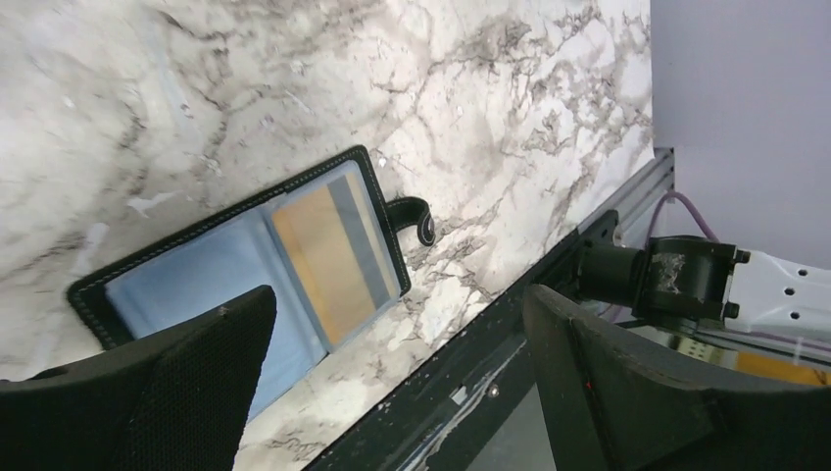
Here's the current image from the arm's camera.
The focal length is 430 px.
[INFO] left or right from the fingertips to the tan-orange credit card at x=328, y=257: left
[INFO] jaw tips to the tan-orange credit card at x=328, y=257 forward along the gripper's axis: 2.4 inches
